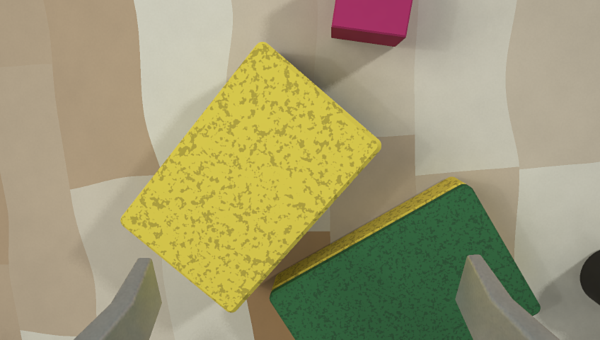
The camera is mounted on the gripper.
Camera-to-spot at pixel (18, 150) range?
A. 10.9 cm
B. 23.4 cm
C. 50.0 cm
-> B. 23.4 cm
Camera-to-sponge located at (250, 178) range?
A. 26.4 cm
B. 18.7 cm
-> B. 18.7 cm
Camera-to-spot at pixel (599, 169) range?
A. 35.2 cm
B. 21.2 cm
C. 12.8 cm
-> B. 21.2 cm
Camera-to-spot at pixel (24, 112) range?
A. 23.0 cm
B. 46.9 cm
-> A. 23.0 cm
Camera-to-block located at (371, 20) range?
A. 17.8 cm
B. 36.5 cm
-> A. 17.8 cm
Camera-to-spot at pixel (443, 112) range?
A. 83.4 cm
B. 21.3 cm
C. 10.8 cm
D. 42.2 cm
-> B. 21.3 cm
